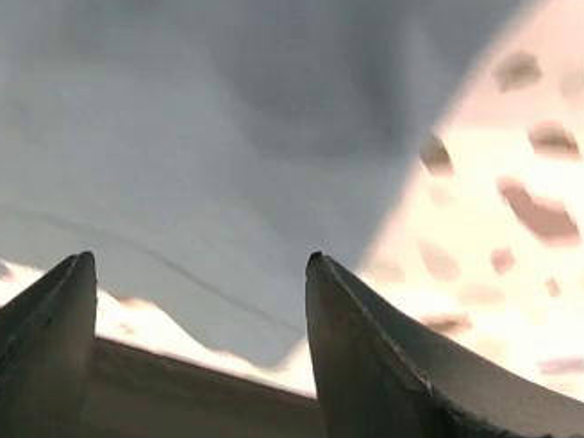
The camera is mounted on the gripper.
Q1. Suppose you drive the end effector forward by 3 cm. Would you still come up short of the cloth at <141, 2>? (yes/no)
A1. Yes.

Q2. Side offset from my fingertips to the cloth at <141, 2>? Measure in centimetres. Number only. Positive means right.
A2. -1.4

